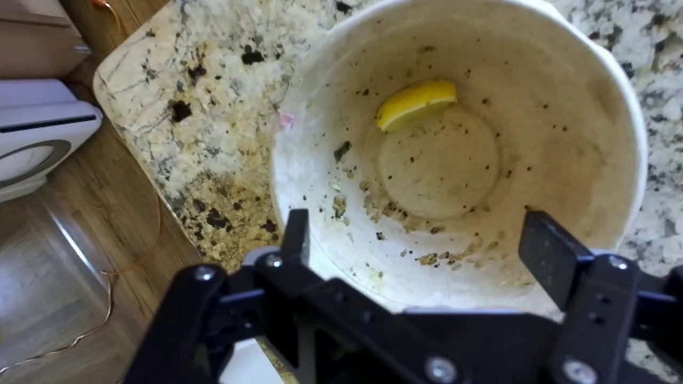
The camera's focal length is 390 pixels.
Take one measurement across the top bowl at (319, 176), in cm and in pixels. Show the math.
Physical span ≈ 18.9 cm
Opposite edges: (272, 151), (646, 159)
Span in pixels = √((646 - 272)² + (159 - 151)²) = 374 px
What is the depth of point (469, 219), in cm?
28.2
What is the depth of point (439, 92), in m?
0.250
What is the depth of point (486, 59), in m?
0.219
